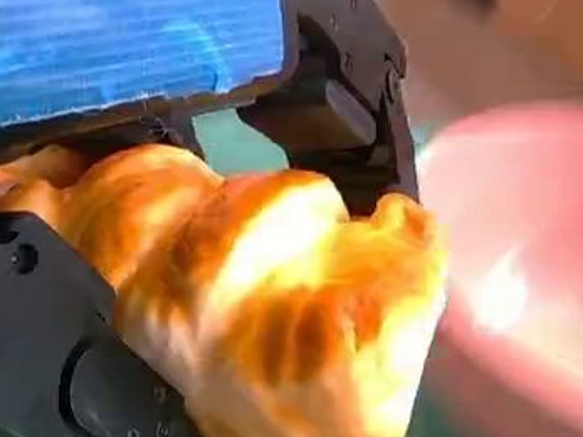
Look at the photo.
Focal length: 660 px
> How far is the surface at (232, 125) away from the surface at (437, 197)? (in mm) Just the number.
210
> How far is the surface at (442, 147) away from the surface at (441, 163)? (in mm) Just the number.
7
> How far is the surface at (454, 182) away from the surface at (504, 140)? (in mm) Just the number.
38
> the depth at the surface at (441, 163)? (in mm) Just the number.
284
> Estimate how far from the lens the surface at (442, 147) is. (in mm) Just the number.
284
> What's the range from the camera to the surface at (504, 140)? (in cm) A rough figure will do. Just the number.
31
